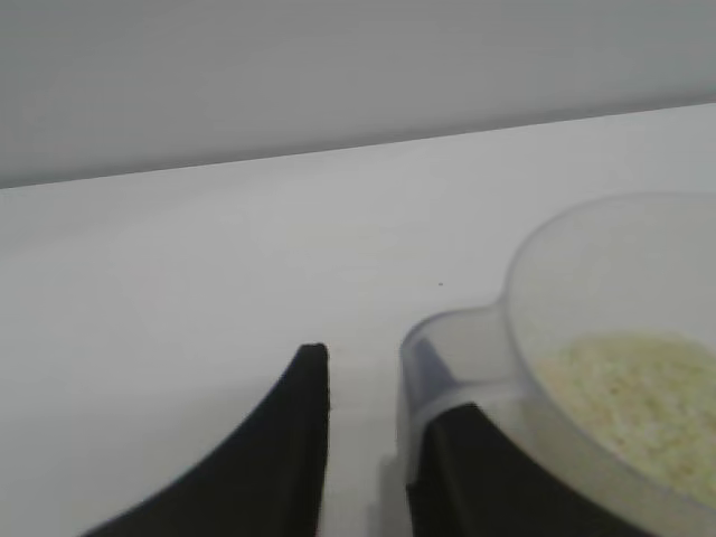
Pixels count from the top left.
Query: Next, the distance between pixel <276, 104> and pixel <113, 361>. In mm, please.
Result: around 159 mm
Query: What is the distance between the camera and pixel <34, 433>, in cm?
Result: around 17.7 cm
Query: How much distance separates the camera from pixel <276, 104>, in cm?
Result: around 30.1 cm
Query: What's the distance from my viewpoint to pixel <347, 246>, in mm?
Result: around 242 mm
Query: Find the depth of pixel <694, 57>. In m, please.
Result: around 0.318 m
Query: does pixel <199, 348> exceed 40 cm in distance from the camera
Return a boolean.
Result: false
